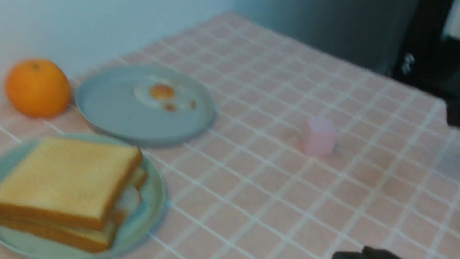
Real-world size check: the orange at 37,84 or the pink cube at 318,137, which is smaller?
the pink cube
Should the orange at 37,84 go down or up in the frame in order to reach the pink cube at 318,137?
down
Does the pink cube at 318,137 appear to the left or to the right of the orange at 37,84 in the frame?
right
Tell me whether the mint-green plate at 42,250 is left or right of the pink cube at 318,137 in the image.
left
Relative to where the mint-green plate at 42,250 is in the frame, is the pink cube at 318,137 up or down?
up
